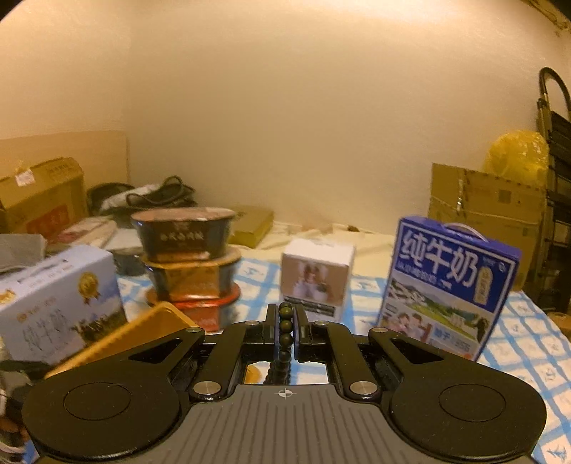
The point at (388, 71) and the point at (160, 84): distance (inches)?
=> 47.3
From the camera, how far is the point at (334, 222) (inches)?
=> 51.8
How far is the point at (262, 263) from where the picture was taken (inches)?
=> 35.5
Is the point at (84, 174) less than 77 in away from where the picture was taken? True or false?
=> True.
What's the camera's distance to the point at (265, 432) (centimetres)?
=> 4.4
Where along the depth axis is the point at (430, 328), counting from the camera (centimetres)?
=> 40.9
